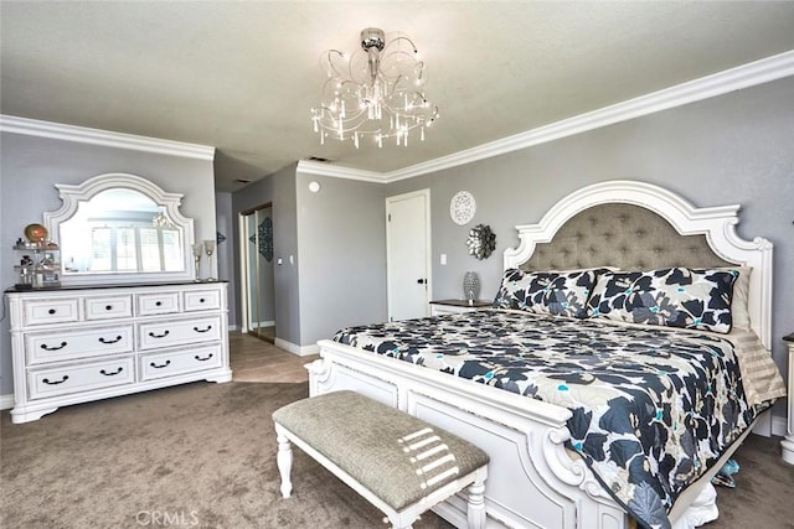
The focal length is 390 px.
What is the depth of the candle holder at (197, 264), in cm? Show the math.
Edge pixels: (197, 243), (197, 280)
True size ≈ 38.0 cm
Size in pixels = 280 - 243 = 37 px
Depth = focal length × true size / size in pixels = 390 × 38.0 / 37 = 400.5 cm
